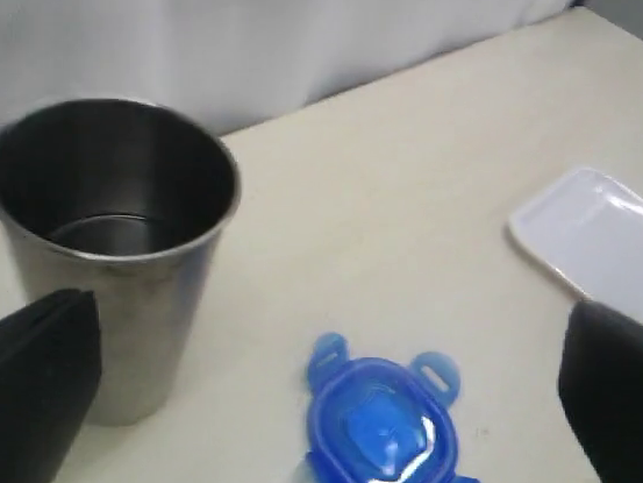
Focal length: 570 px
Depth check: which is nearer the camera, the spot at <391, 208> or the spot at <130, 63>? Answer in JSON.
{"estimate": "spot at <130, 63>"}
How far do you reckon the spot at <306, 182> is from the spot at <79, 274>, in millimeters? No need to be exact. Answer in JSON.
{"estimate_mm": 284}
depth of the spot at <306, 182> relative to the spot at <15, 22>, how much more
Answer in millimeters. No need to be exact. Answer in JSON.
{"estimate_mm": 155}
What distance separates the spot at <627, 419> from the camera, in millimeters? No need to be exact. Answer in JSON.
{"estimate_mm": 99}
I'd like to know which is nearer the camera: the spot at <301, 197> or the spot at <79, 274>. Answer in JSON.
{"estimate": "spot at <79, 274>"}
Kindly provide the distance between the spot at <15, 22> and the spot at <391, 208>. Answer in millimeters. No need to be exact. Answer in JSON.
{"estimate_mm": 291}
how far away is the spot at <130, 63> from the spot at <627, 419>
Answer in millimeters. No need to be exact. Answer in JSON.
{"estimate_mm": 369}
